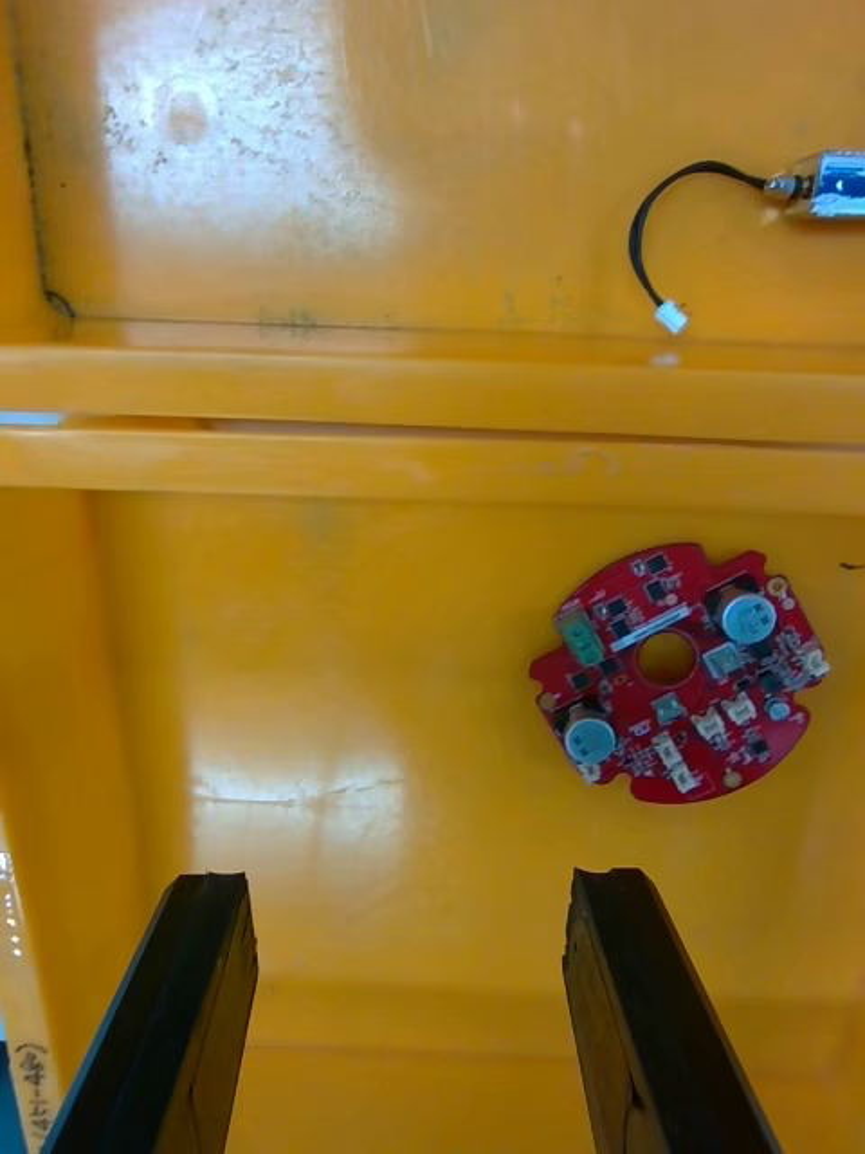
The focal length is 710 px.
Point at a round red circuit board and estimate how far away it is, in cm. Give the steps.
Position in the image: (676, 671)
Opposite edges: (556, 736), (802, 613)
Size in pixels = sqrt((802 - 556)^2 + (736 - 613)^2) = 275 px
True size: about 9.0 cm
Depth = focal length * true size / size in pixels = 710 * 9.0 / 275 = 23.2 cm
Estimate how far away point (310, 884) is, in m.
0.286
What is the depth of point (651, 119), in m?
0.194
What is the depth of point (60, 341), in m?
0.215
